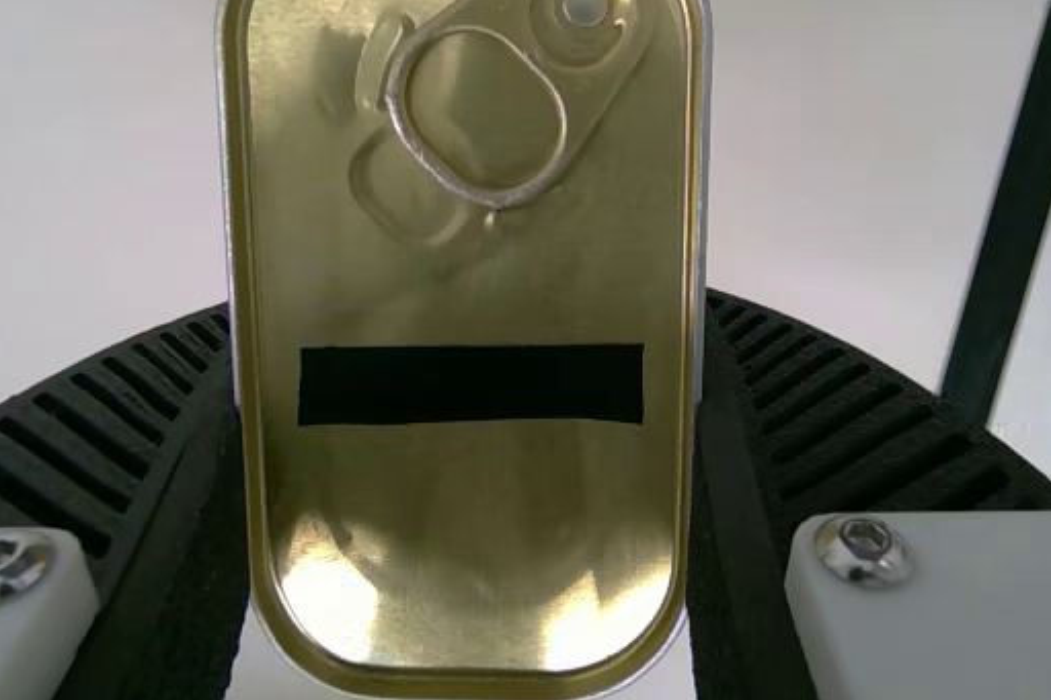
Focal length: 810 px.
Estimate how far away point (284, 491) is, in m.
0.10
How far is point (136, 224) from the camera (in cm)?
25.1
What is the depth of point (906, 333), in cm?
25.0
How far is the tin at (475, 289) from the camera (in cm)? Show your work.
Physical size: about 5.3 cm
Opposite edges: (232, 289), (701, 289)
Size in pixels = 701 - 232 = 469 px
Depth = focal length * physical size / size in pixels = 810 * 5.3 / 469 = 9.2 cm
